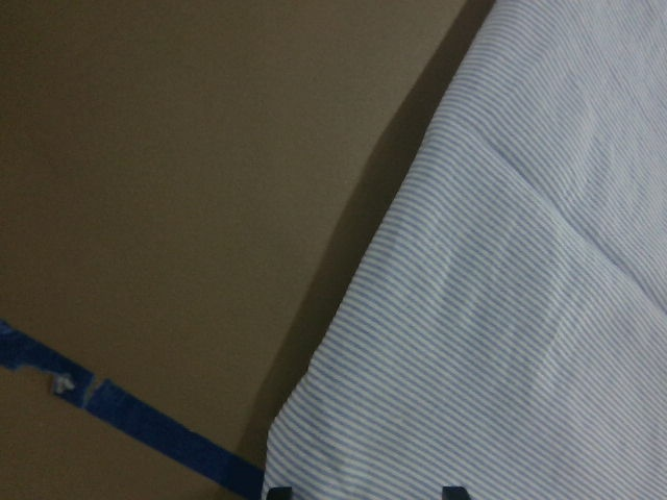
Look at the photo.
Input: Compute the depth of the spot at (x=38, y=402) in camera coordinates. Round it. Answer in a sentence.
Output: From where the picture was taken, the spot at (x=38, y=402) is about 0.14 metres away.
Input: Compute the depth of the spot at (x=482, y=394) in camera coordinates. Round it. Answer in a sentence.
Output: From where the picture was taken, the spot at (x=482, y=394) is about 0.20 metres away.
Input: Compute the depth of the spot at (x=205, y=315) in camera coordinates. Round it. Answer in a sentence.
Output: From where the picture was taken, the spot at (x=205, y=315) is about 0.16 metres away.
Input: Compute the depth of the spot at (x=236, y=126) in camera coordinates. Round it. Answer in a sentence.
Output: From where the picture was taken, the spot at (x=236, y=126) is about 0.16 metres away.
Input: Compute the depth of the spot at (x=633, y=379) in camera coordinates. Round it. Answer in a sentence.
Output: From where the picture was taken, the spot at (x=633, y=379) is about 0.24 metres away.
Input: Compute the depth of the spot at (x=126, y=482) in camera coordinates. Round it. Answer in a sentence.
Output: From where the picture was taken, the spot at (x=126, y=482) is about 0.15 metres away.
